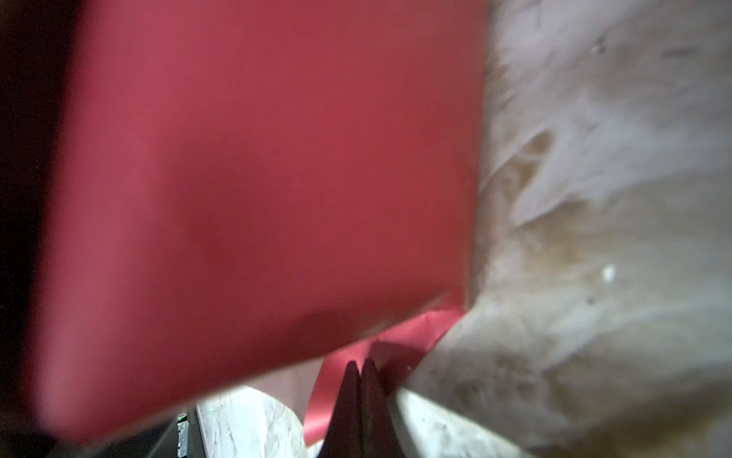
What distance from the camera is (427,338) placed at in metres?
0.079

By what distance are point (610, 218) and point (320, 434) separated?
0.115 meters

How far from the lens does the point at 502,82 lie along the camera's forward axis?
0.070 meters

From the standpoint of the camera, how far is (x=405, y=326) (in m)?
0.084

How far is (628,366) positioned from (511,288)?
2.2cm

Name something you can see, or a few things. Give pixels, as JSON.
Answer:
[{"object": "loose paper", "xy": [254, 166]}]

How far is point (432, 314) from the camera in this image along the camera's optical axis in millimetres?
77

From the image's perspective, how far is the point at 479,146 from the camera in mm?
70

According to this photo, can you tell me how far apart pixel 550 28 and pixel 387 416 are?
0.100m

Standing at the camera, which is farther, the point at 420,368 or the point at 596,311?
the point at 420,368

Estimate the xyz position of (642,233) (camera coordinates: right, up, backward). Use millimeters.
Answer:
(52, -1, -47)

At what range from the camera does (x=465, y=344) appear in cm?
7.1

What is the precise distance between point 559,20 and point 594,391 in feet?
0.252

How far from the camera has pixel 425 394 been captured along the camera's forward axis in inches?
3.08

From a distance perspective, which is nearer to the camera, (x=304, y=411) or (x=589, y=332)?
(x=589, y=332)

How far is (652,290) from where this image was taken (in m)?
0.045

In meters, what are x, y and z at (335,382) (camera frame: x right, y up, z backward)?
(-0.010, -0.060, -0.104)
